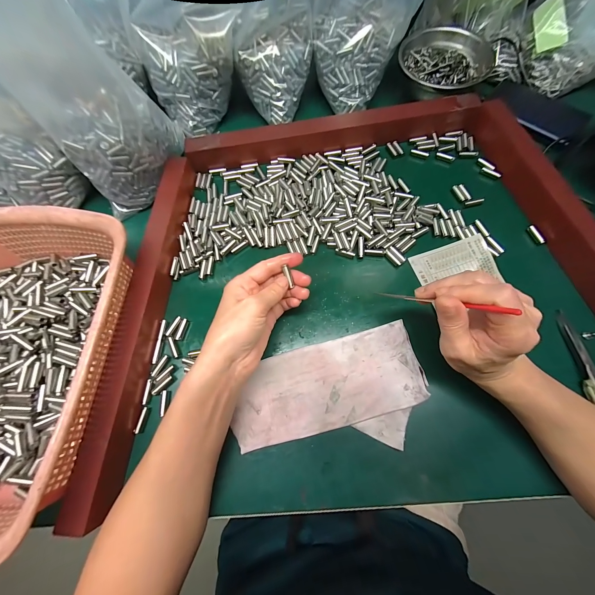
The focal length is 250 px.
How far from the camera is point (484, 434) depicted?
0.797 feet

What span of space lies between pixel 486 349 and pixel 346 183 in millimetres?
252

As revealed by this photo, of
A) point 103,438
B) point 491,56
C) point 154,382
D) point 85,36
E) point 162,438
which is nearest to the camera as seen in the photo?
point 162,438

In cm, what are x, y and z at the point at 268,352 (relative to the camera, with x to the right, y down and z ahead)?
(-3.2, 6.1, 27.6)

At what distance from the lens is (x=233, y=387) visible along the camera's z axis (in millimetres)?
216

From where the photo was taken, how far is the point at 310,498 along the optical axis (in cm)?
23.2

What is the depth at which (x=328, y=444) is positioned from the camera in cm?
24.5

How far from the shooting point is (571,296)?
287mm

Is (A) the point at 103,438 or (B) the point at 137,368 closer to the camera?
(A) the point at 103,438

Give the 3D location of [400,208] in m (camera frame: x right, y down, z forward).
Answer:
(0.133, -0.115, 0.326)

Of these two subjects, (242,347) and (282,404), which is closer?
(242,347)

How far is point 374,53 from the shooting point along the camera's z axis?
12.92 inches

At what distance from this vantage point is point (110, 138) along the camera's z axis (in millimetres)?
270

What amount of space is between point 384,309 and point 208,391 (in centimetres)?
20.1

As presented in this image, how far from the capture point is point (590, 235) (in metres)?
0.258

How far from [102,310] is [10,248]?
0.197 m

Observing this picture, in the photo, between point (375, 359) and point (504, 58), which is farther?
point (504, 58)

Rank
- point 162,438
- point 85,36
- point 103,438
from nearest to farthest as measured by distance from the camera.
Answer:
point 162,438
point 103,438
point 85,36

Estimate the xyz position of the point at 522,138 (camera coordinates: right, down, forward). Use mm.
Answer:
(275, -194, 307)

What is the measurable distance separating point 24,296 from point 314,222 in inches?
13.62

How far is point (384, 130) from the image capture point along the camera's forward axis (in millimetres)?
355

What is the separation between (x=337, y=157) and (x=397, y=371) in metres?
0.297

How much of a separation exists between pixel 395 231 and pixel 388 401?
0.196 meters
